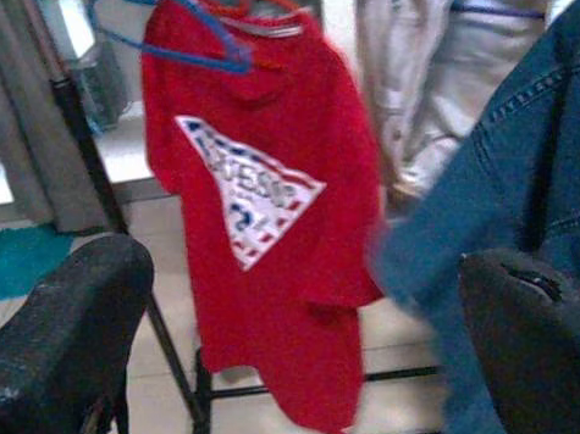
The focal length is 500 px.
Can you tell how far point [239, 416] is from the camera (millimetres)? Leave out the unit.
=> 933
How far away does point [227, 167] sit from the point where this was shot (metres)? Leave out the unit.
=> 0.62
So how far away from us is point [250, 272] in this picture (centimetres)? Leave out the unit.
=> 69
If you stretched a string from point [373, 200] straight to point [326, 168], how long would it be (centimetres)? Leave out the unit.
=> 6
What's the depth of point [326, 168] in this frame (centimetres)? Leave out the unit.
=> 51
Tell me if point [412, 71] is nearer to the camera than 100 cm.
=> Yes.
